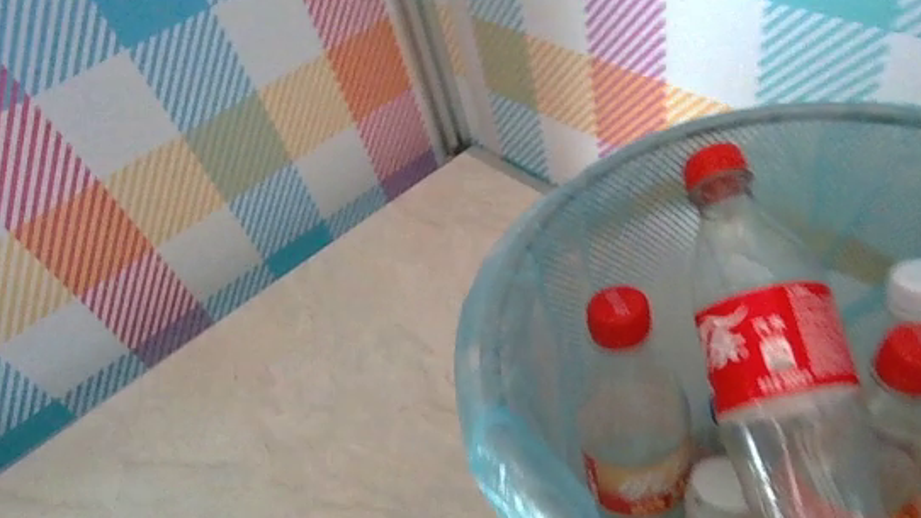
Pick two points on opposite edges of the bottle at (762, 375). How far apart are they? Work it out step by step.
Physical size ≈ 5.6 cm
Edge pixels: (712, 389), (850, 353)
Size in pixels = √((850 - 712)² + (389 - 353)²) = 143 px
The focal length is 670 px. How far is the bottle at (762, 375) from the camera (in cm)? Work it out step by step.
Depth = focal length × physical size / size in pixels = 670 × 5.6 / 143 = 26.2 cm
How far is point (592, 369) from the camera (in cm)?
33.3
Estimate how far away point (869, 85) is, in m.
0.427
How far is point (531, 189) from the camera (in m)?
0.767
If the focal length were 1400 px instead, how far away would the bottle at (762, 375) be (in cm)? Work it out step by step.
Depth = focal length × physical size / size in pixels = 1400 × 5.6 / 143 = 54.8 cm
